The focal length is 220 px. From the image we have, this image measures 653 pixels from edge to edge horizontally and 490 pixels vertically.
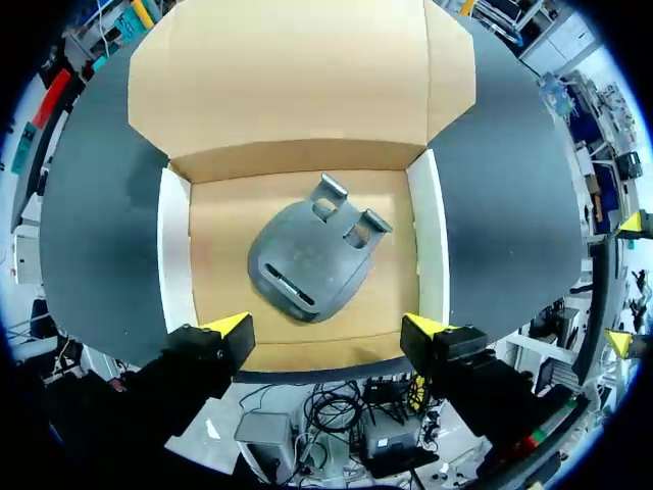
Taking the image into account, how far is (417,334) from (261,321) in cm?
11.6

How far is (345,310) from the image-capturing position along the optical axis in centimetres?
15.6

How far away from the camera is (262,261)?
13.7 centimetres

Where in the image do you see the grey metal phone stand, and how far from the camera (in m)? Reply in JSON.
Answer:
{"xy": [306, 260], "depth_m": 0.138}

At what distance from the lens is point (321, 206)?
0.145 meters

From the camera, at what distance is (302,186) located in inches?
6.34

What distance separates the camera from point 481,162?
7.04 inches

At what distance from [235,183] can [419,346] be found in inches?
6.55

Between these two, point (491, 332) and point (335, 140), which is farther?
point (491, 332)

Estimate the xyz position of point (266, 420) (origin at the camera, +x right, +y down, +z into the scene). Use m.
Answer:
(-0.273, 0.803, 0.678)

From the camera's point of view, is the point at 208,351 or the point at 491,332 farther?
the point at 491,332

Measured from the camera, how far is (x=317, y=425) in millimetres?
707

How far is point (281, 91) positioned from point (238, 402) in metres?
1.212

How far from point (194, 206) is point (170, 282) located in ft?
0.216

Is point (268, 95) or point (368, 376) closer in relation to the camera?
point (268, 95)

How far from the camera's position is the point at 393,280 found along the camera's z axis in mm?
160

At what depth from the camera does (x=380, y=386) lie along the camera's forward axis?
772 mm

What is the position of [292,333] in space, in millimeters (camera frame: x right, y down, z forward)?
(-28, 72, 153)
